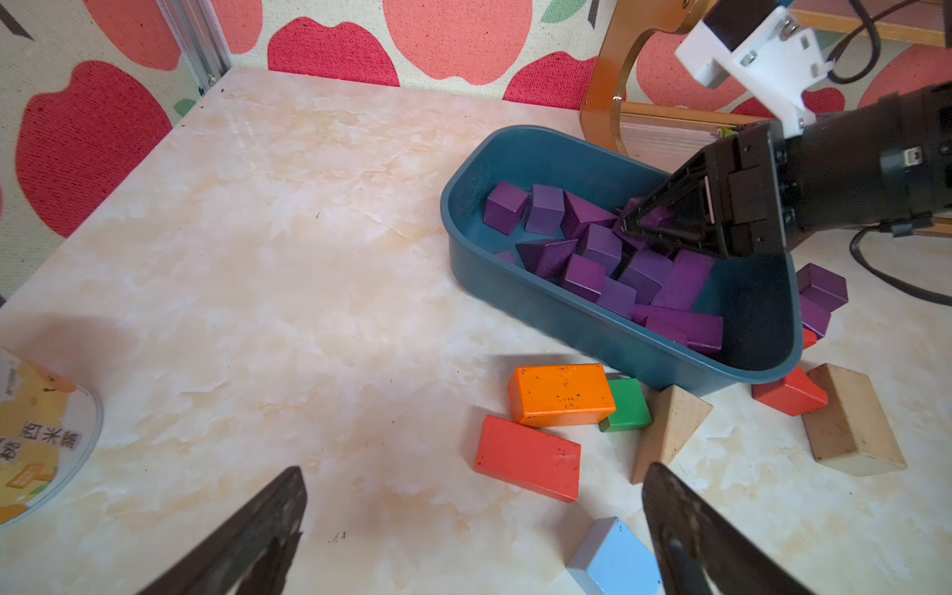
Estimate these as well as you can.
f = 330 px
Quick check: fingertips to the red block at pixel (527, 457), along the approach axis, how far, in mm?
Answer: Approx. 70mm
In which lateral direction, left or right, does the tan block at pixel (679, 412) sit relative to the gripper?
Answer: Right
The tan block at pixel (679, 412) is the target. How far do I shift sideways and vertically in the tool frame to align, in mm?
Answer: 128mm right; 67mm down
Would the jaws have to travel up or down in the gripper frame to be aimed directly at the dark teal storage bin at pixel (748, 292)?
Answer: Down
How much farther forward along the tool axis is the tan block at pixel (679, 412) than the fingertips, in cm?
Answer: Approx. 8.8cm
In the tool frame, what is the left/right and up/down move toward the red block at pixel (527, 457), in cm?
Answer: 3.3cm right; 8.1cm down
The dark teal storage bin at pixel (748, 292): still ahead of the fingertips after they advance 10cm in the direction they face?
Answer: Yep
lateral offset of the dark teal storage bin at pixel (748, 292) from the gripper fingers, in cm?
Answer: 21.4cm right
